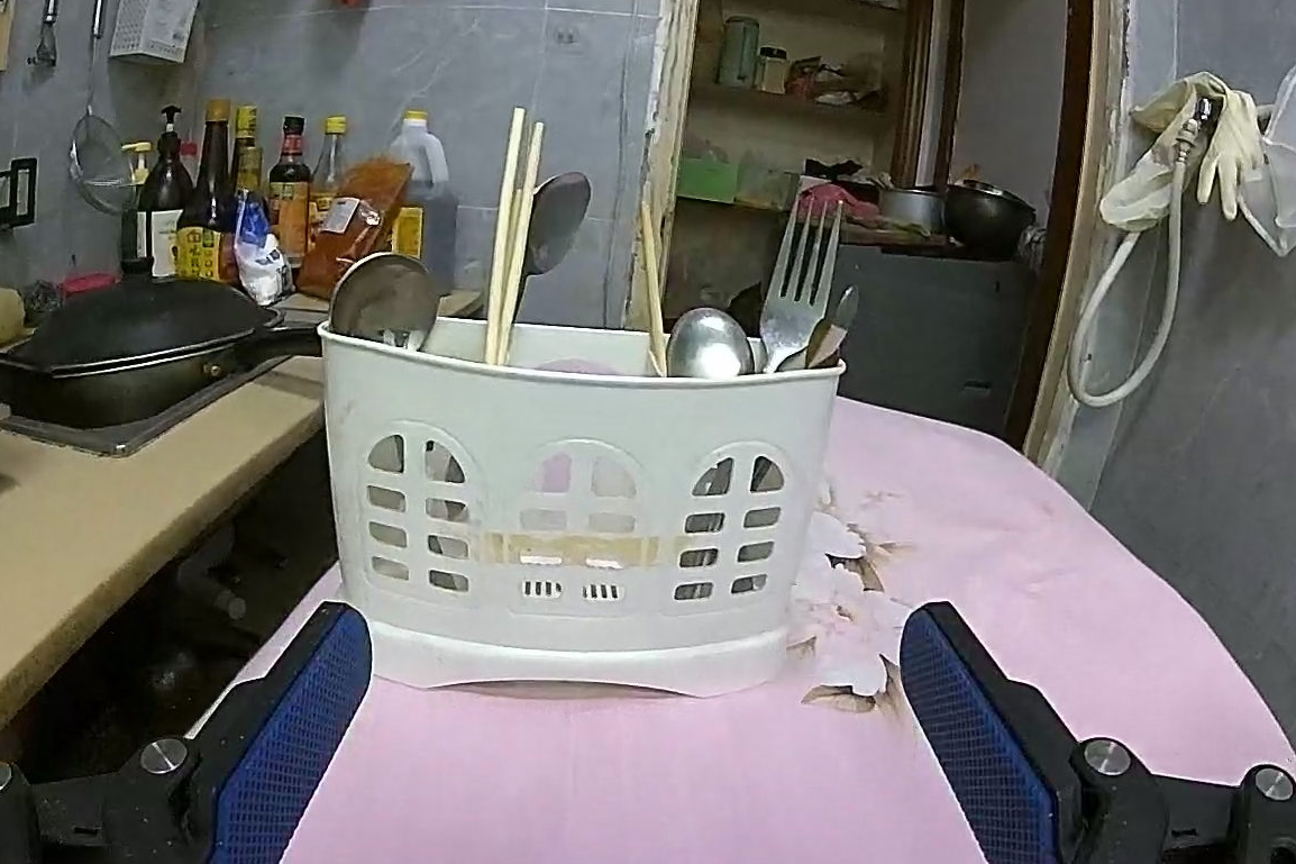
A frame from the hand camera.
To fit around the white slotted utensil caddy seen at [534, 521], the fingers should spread 17.4 cm.
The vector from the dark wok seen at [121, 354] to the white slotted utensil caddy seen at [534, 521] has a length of 45.9 cm.
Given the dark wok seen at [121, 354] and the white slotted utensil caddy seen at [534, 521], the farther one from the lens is the dark wok.
